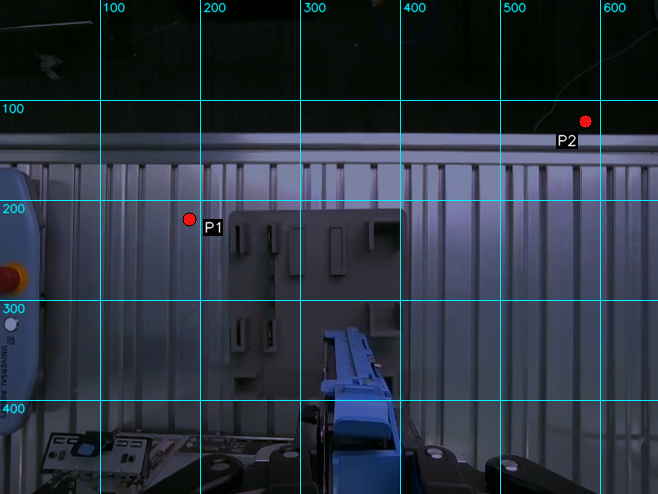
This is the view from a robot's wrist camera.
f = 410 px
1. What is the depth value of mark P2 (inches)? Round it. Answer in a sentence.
The distance between the lens and mark P2 is 50 inches.
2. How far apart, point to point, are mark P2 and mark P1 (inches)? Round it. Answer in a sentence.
As the crow flies, mark P2 to mark P1 is 52 inches.
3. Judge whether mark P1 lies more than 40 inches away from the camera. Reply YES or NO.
NO
